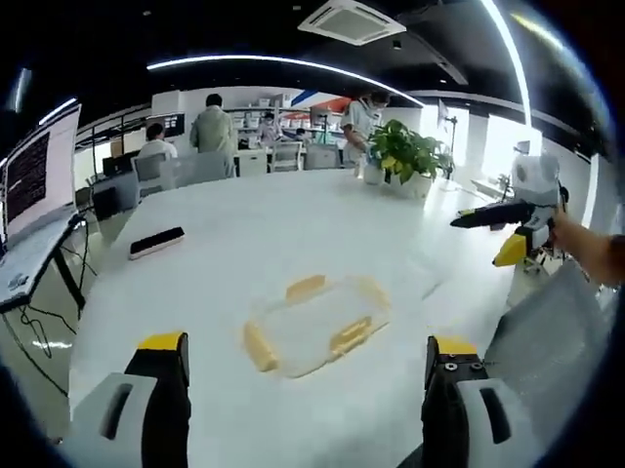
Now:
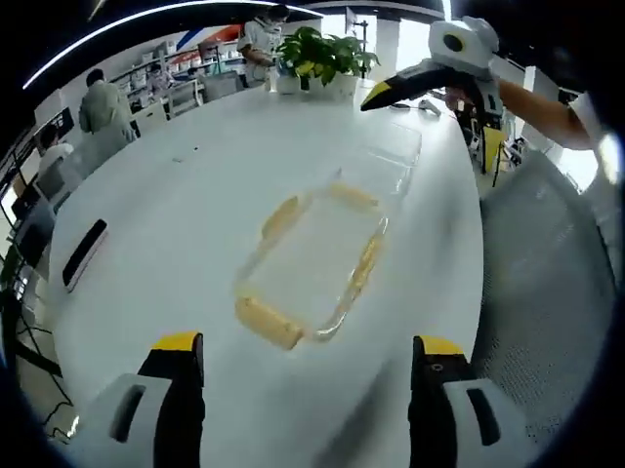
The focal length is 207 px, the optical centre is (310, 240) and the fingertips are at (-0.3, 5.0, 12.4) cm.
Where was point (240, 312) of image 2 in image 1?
[243, 333]
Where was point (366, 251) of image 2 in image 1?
[349, 329]
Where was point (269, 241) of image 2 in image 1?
[289, 301]
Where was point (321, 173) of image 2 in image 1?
[362, 266]
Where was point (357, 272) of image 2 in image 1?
[334, 342]
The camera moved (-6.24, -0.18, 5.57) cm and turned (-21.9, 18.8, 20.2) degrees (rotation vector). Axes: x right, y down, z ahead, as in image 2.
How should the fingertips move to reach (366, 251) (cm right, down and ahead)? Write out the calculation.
Match in image 1: (349, 329)
Lens distortion: too large to triangulate
Estimated depth ≈ 21.0 cm
Right of the camera ≈ 5.9 cm
Down from the camera ≈ 1.1 cm
From the fingertips = (right, down, depth) - fingertips = (5.9, 1.1, 21.0) - (-0.3, 5.0, 12.4) = (6.2, -3.9, 8.6) cm
Between the fingers? no
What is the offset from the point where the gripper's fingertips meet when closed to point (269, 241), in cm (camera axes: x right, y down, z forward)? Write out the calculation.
Match in image 1: (289, 301)
Lens distortion: small
Corrected for the turn = (289, 301) rotated by (21.9, -18.8, -20.2) degrees = (229, 239)
Parallax in x = 229 - 269 = -40 px
Pixels from centre = 229 - 310 = -81 px
Depth = (focal length * move right - pixels from centre * move ahead) / parallax = (207 * (-6.24) - (-81) * 5.57) / (-40) = (-1291.68 - (-451.17)) / (-40) = -840.51 / (-40) = 21.0 cm
Right of the camera = (x - centre x) * depth / focal length = (269 - 310) * 21.0 / 207 = -4.2 cm
Down from the camera = (y - centre y) * depth / focal length = (241 - 240) * 21.0 / 207 = 0.1 cm
From the fingertips = (right, down, depth) - fingertips = (-4.2, 0.1, 21.0) - (-0.3, 5.0, 12.4) = (-3.9, -4.9, 8.6) cm
Between the fingers? no
